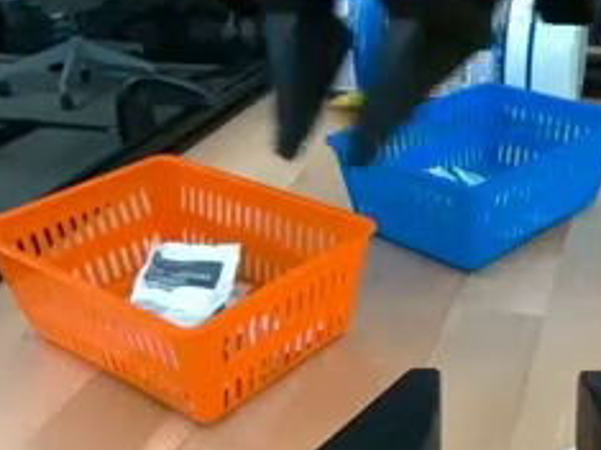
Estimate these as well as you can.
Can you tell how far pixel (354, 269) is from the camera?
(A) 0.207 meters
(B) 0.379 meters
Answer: B
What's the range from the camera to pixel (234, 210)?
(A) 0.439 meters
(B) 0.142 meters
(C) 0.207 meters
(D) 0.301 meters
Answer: A
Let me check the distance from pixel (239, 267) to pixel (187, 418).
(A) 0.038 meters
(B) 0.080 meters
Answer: B
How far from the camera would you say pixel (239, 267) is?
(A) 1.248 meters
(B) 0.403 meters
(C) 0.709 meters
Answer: B
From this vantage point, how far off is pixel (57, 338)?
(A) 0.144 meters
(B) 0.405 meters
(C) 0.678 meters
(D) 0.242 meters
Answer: B
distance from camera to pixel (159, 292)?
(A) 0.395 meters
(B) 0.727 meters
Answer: A
